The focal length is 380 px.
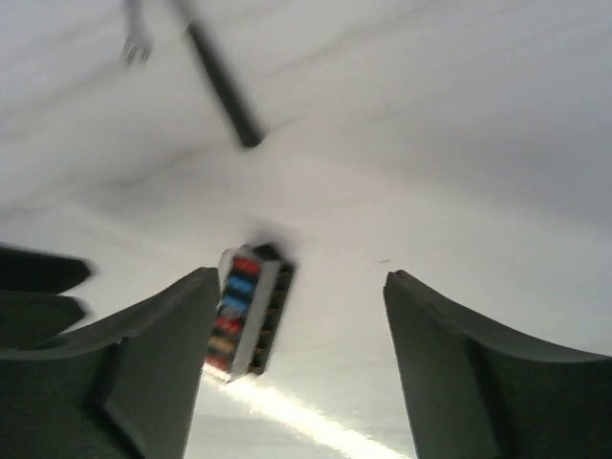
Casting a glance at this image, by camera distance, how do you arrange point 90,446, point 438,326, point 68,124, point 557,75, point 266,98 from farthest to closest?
point 68,124
point 266,98
point 557,75
point 438,326
point 90,446

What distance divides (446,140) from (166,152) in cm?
25.0

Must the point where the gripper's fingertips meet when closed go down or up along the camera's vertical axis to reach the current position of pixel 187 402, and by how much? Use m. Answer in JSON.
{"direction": "down", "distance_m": 0.034}

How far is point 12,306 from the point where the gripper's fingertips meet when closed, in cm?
14.0

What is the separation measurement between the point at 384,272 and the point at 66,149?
36.9 centimetres

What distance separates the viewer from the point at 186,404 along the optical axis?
0.11 meters

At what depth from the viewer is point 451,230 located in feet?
0.86

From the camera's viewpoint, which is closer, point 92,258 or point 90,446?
point 90,446

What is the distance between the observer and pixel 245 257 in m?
0.28

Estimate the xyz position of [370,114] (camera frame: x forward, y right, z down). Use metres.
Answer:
(0.288, 0.047, -0.090)

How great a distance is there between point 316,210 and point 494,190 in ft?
0.42

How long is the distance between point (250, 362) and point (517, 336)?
248mm

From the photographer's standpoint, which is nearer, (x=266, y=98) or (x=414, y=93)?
(x=414, y=93)

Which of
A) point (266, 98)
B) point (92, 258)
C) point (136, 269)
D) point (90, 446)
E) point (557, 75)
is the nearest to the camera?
point (90, 446)

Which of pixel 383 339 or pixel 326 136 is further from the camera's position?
pixel 326 136

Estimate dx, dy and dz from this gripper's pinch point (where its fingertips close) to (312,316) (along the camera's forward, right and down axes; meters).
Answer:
(0.144, 0.008, 0.048)

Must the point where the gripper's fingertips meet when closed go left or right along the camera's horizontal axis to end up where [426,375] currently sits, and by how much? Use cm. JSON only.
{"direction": "right", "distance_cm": 3.8}

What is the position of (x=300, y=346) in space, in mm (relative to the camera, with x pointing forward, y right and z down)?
(295, -6, 90)

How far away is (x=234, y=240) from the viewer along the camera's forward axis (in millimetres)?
323

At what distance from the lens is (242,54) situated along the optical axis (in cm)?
33.3

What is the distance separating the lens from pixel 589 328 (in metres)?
0.23

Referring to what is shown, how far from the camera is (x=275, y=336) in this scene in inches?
11.93

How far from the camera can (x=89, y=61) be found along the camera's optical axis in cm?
40.5

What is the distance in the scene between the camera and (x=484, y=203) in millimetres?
255

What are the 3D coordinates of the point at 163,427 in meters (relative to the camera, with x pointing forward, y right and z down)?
(0.096, -0.037, 0.050)

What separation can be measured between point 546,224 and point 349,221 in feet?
0.43

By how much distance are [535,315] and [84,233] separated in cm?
41.2
